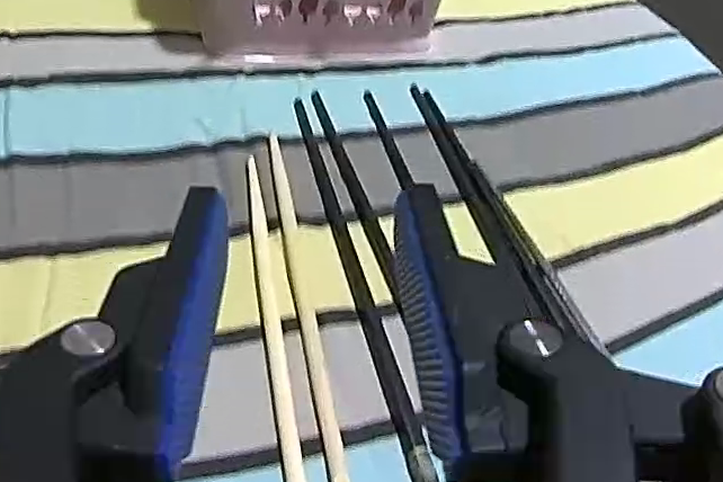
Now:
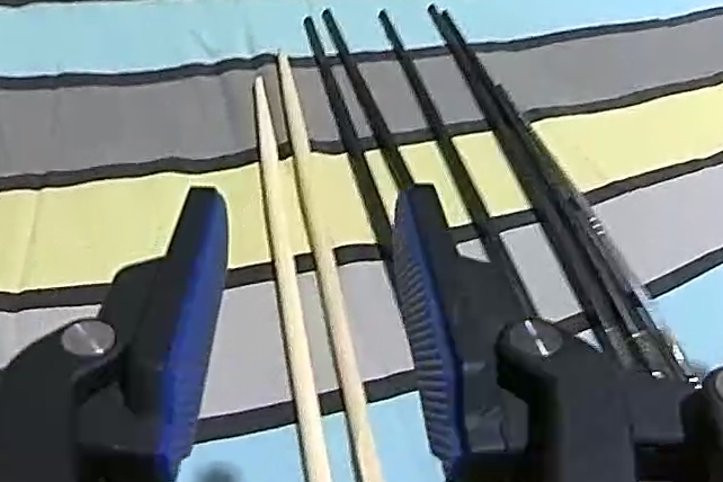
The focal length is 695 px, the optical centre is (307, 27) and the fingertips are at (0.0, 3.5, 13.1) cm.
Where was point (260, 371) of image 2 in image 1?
[246, 419]
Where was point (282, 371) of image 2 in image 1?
[267, 416]
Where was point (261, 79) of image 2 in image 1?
[254, 158]
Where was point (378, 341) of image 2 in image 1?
[356, 393]
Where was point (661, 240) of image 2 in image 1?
[624, 302]
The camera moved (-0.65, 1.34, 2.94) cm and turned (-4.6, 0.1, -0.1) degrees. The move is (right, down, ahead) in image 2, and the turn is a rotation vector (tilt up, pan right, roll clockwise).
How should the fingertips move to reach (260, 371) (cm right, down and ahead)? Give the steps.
Match in image 1: (246, 419)
Lens distortion: too large to triangulate
Estimated depth ~ 19.7 cm
Right of the camera ~ -1.4 cm
Down from the camera ~ 10.7 cm
From the fingertips = (right, down, depth) - fingertips = (-1.4, 10.7, 19.7) - (0.0, 3.5, 13.1) = (-1.4, 7.2, 6.6) cm
Between the fingers? no
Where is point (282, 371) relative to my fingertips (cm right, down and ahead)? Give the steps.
Match in image 1: (267, 416)
Lens distortion: too large to triangulate
Estimated depth ~ 19.8 cm
Right of the camera ~ -0.8 cm
Down from the camera ~ 10.7 cm
From the fingertips = (right, down, depth) - fingertips = (-0.8, 10.7, 19.8) - (0.0, 3.5, 13.1) = (-0.8, 7.2, 6.7) cm
Between the fingers? no
